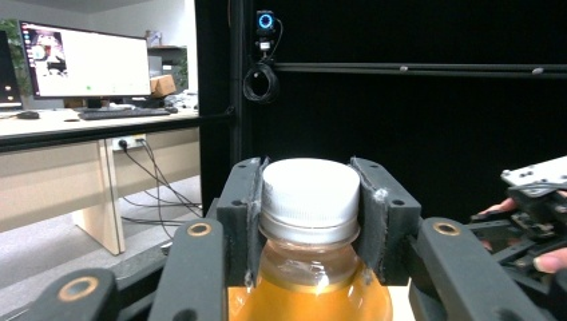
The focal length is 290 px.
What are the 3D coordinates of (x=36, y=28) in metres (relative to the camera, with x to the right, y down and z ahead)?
(-1.177, -0.632, 1.378)

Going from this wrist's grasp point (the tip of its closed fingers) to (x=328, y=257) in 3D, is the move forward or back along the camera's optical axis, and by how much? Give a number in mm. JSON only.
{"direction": "back", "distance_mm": 30}

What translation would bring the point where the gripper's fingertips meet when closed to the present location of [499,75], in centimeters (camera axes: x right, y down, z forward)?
(64.6, -26.7, 76.1)

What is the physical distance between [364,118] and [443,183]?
0.383m

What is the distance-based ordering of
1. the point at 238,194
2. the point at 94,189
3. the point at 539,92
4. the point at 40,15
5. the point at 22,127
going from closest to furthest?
the point at 238,194 < the point at 539,92 < the point at 22,127 < the point at 94,189 < the point at 40,15

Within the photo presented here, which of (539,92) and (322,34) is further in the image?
(322,34)

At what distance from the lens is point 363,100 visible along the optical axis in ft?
3.822

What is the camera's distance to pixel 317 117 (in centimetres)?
128.8

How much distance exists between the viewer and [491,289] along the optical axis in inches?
2.05

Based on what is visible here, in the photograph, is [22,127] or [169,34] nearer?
[22,127]

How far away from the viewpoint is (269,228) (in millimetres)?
84

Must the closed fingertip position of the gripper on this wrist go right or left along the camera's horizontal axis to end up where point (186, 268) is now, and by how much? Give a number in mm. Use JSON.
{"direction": "left", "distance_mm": 29}

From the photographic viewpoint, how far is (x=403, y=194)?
0.082 m

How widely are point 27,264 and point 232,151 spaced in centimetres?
119.5

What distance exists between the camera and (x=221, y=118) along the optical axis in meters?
1.356

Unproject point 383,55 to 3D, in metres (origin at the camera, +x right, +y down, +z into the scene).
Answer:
(0.375, -0.397, 1.089)

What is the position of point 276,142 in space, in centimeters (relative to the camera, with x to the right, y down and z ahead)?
(-3.6, -9.2, 143.8)

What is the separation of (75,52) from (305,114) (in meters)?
1.263

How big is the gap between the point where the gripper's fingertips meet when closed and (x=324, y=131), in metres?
1.192

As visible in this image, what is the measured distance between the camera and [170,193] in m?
2.096

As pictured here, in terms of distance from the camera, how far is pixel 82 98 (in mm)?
1584

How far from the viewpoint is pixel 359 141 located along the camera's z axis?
1.209 m

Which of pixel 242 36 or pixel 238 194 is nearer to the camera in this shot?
pixel 238 194

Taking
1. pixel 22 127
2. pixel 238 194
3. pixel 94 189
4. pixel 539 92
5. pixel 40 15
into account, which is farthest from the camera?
pixel 40 15

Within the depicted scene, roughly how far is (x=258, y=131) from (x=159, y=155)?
60.8 centimetres

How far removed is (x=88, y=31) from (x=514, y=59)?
1.921 m

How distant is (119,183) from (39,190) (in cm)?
33.3
